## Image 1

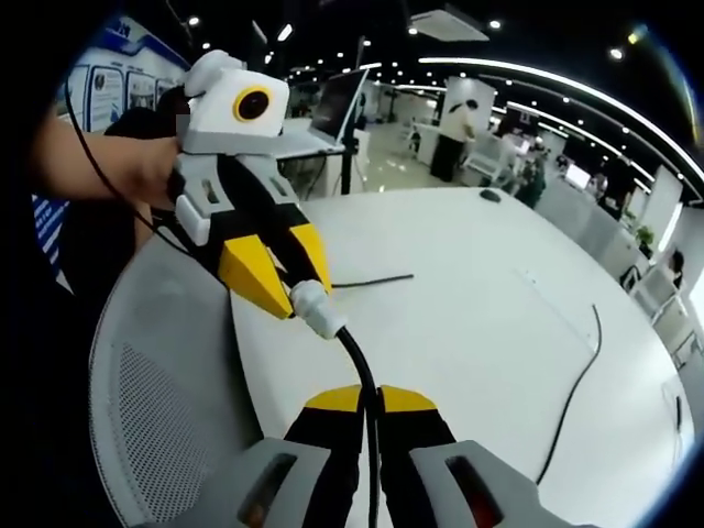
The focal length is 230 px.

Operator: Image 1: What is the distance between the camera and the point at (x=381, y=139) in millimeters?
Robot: 4546
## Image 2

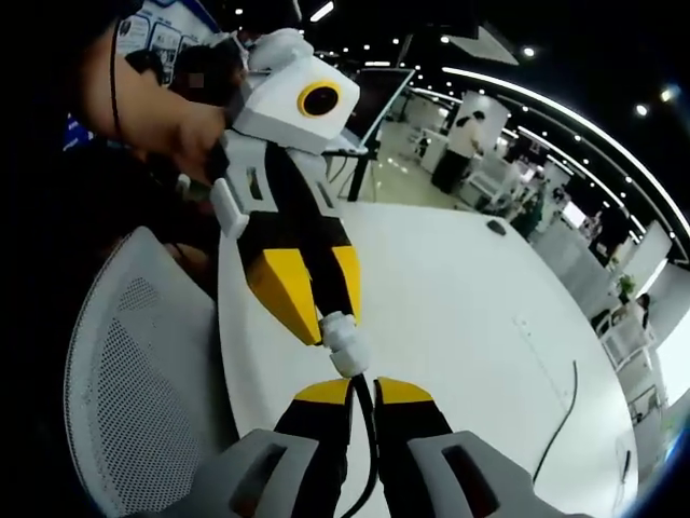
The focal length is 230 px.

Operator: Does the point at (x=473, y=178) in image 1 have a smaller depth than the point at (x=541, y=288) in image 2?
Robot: No
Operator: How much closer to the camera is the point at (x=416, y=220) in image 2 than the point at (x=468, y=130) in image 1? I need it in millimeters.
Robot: 2077
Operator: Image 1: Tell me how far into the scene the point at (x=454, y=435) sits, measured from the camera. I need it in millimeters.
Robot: 214
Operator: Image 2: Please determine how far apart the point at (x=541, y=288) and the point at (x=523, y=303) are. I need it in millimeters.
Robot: 220
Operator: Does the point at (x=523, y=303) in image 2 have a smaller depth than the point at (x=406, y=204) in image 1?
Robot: Yes
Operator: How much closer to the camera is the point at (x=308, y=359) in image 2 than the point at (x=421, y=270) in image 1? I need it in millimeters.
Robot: 165
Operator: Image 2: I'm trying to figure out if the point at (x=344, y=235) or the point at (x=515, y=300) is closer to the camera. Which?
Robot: point at (x=344, y=235)
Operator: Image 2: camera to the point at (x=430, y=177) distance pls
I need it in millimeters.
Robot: 3611
